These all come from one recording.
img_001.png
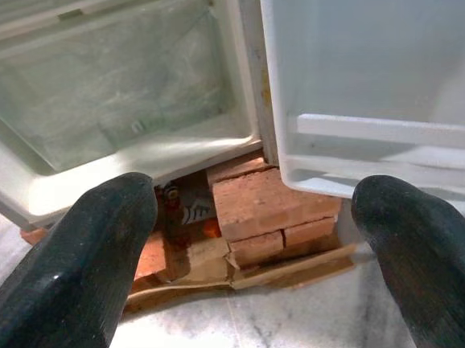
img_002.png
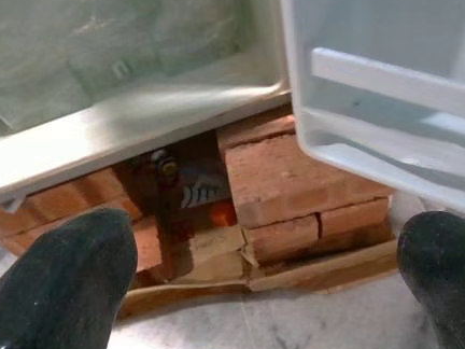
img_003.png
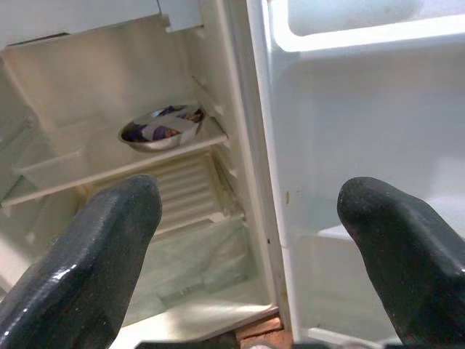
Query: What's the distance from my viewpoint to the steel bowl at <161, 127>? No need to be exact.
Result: Depth: 0.53 m.
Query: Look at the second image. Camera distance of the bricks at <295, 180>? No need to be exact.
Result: Roughly 0.54 m.
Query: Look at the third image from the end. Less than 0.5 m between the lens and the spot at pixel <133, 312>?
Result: No.
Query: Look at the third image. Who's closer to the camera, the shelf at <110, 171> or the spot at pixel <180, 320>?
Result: Should be the shelf at <110, 171>.
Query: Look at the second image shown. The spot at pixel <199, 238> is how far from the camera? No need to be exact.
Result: 0.74 m or so.
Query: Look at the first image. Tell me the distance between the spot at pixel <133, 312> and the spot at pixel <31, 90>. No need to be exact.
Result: Roughly 0.46 m in a straight line.
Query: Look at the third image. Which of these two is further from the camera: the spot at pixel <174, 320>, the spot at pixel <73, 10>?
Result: I'd go with the spot at pixel <174, 320>.
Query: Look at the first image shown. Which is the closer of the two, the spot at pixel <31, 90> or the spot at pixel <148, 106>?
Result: The spot at pixel <31, 90> is closer to the camera.
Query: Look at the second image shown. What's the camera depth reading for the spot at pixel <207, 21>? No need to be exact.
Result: Estimated at 0.56 m.
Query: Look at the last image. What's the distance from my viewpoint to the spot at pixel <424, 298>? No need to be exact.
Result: Looks like 0.06 m.
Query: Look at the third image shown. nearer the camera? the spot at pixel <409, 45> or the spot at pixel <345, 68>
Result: The spot at pixel <409, 45>, by the look of it.
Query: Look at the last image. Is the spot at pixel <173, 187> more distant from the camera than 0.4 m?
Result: Yes.
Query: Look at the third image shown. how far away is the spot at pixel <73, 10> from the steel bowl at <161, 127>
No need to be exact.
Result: The distance is about 0.21 m.
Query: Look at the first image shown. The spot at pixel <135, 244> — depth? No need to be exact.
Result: It's about 0.09 m away.
